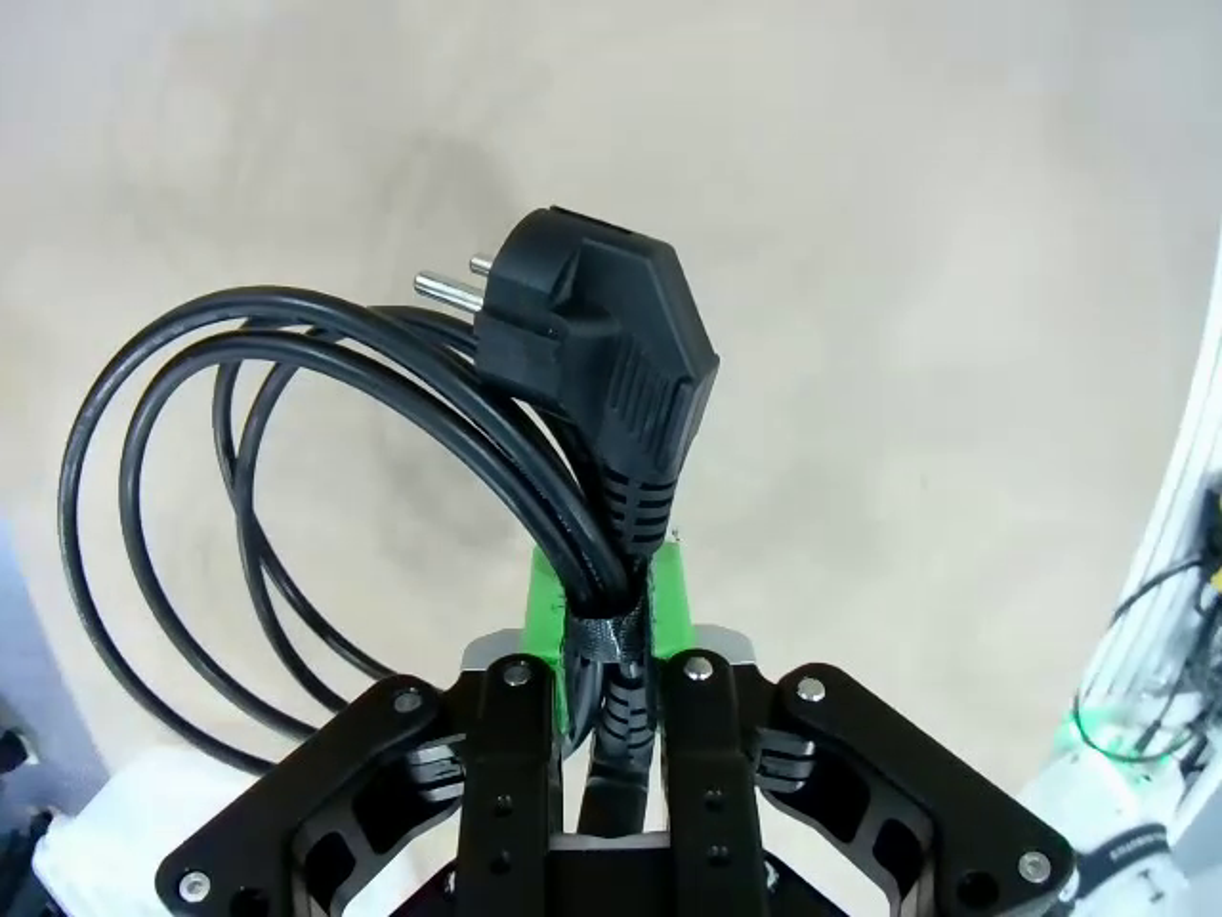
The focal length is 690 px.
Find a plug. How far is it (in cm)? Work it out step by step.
Location: (592, 335)
Edges: (542, 410), (689, 291)
Apparent size = √((689 − 542)² + (410 − 291)²) = 189 px
Physical size ≈ 3.4 cm
Depth = focal length × physical size / apparent size = 690 × 3.4 / 189 = 12.4 cm
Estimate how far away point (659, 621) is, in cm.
12.6
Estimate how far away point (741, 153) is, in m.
0.211
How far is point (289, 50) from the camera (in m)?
0.192
